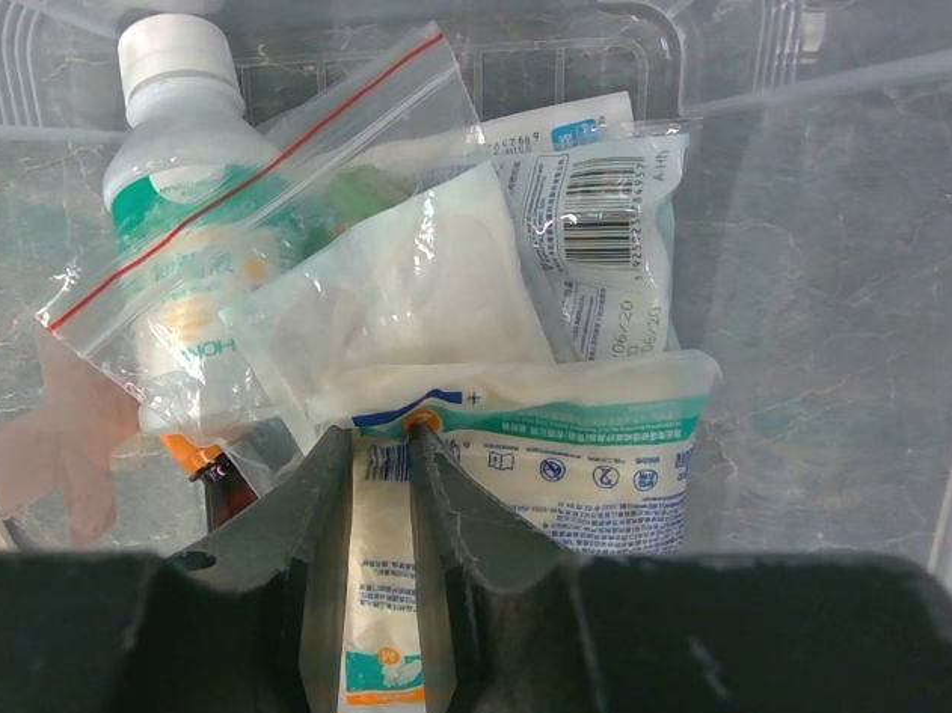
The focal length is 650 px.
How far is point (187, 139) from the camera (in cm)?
14.7
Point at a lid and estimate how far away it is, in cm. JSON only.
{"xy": [169, 44], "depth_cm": 15.9}
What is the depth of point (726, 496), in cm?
20.4
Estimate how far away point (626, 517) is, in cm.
14.2
